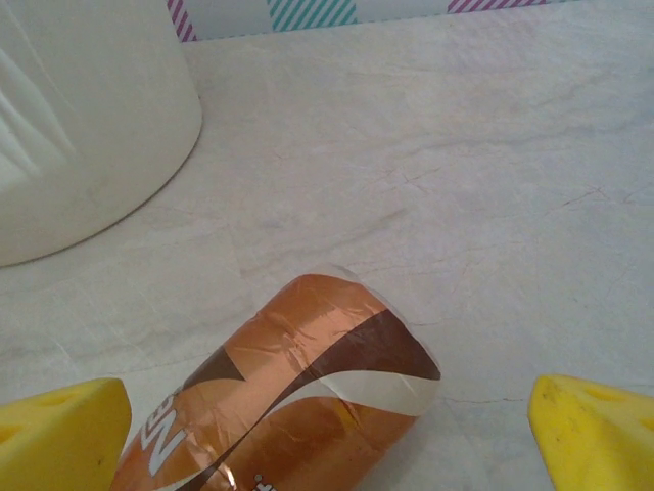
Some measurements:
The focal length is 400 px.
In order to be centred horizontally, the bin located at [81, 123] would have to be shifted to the right.
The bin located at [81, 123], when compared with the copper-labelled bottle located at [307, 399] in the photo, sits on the left.
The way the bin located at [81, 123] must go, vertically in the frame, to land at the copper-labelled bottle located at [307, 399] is down.
